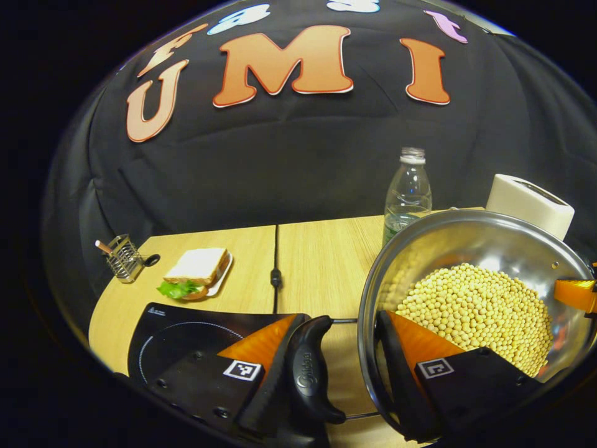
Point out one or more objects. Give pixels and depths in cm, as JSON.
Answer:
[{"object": "black handle", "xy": [310, 373], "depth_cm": 7.1}]

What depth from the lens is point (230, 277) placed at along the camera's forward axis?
357mm

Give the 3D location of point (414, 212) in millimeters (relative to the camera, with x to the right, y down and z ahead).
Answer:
(148, -18, 224)

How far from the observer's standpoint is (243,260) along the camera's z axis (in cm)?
40.4

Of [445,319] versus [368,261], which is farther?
[368,261]

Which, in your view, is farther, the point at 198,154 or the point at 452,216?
the point at 198,154

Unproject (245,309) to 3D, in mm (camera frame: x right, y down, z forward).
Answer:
(-89, 151, 282)

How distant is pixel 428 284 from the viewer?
0.17 meters

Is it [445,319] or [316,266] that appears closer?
[445,319]

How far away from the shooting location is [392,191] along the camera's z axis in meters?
0.24

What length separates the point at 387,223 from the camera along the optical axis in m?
0.26

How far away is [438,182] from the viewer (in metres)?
0.49

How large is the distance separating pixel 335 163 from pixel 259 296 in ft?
1.32

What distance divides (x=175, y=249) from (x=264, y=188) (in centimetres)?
32.6

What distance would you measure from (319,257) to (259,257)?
12.6 cm

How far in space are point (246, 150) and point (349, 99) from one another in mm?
307

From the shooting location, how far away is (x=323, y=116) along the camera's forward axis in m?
0.42

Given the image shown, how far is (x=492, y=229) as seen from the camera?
0.15 meters
